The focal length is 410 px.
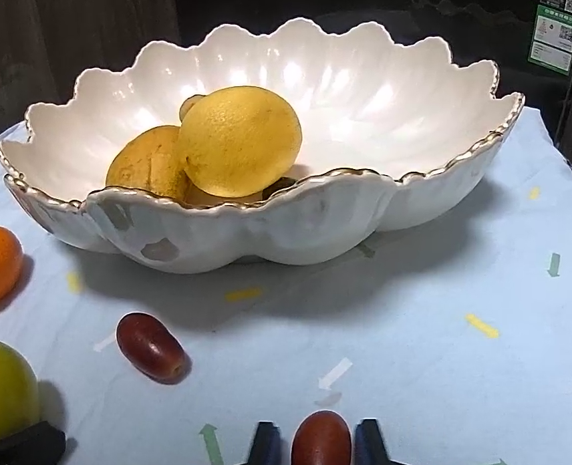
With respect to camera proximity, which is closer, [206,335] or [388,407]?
[388,407]

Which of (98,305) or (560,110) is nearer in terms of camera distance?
(98,305)

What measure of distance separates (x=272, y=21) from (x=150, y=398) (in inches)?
20.77

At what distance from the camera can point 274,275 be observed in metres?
0.18

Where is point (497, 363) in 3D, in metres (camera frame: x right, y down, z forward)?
(0.078, 0.045, 0.131)

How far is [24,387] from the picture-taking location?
0.374 feet

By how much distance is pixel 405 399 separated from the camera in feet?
0.41

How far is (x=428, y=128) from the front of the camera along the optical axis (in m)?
0.24

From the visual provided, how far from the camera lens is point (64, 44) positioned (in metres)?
0.53

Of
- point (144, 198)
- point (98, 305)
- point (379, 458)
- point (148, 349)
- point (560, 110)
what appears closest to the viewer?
point (379, 458)

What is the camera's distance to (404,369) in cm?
13.5

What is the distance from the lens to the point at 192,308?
0.17m

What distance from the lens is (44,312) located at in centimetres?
17.6

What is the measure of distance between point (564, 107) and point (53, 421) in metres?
0.48

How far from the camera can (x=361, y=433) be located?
10.2 cm

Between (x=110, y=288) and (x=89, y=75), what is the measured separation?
0.18m

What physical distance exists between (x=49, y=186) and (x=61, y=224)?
64 millimetres

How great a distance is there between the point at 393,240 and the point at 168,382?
0.386 feet

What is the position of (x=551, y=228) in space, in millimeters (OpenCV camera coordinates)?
(138, -9, 186)

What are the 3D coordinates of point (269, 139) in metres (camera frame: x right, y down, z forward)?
(-0.008, -0.042, 0.181)

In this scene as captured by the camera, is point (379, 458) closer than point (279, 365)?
Yes

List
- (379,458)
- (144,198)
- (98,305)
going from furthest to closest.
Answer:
1. (98,305)
2. (144,198)
3. (379,458)

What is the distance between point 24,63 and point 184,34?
266mm
